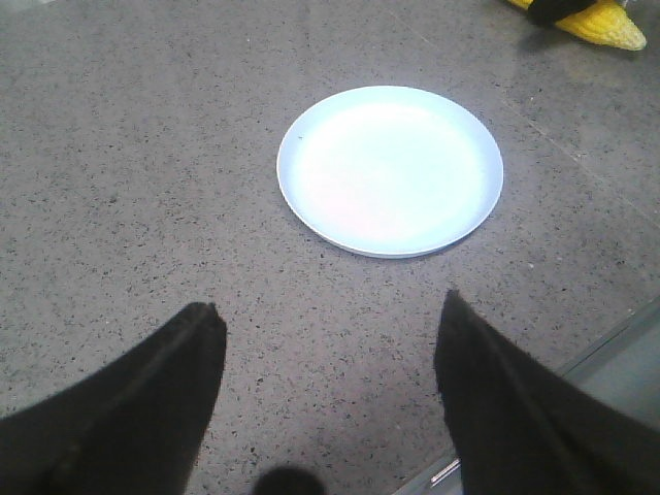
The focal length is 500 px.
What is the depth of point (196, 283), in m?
0.373
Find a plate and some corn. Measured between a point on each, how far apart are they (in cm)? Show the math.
Plate: at (390, 170), depth: about 42.7 cm
Corn: at (603, 23), depth: about 49.6 cm
Offset across the image: about 26.3 cm
Depth offset = 49.6 - 42.7 = 6.9 cm
Straight-line distance = sqrt(offset across the image^2 + depth offset^2) = sqrt(26.3^2 + 6.9^2) = 27.2 cm
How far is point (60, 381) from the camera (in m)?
0.334
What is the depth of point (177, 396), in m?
0.094
